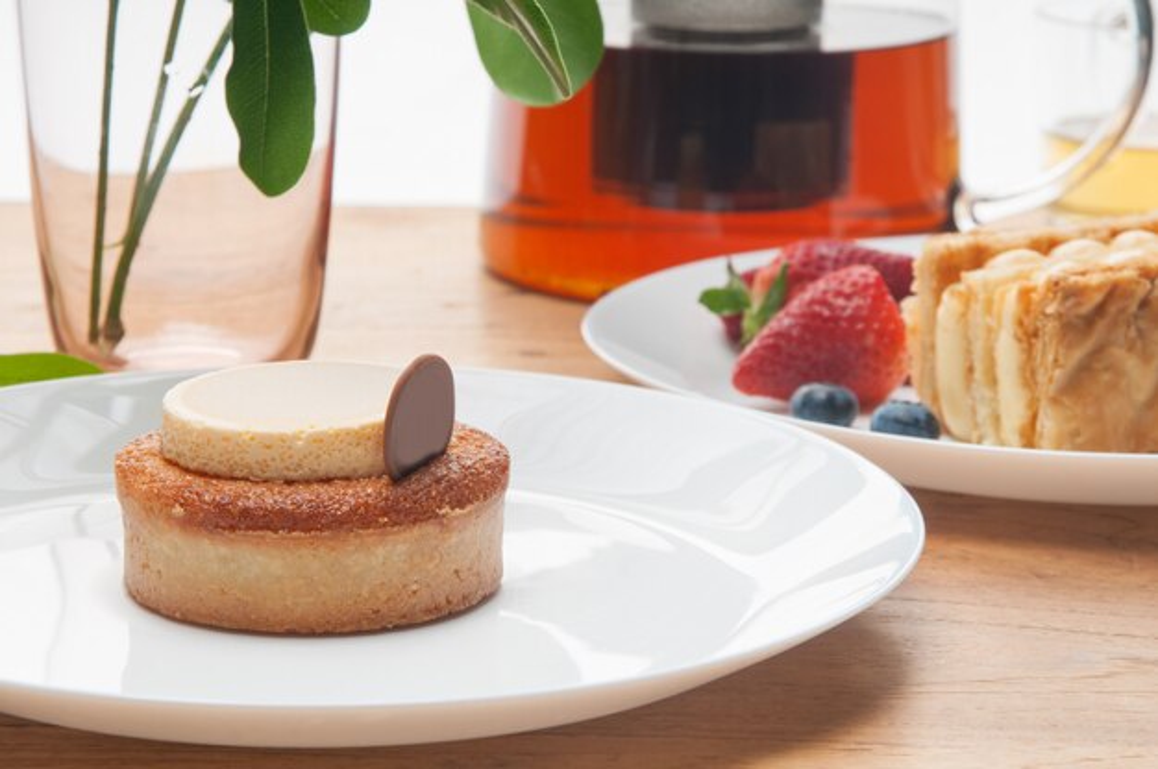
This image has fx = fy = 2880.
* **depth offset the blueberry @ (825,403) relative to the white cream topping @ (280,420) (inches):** 5.2
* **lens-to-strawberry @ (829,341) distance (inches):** 26.9
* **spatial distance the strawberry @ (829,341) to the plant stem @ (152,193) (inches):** 6.4
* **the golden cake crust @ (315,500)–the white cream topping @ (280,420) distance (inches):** 0.8
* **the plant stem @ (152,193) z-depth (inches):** 25.5
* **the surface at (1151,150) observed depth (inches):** 34.1
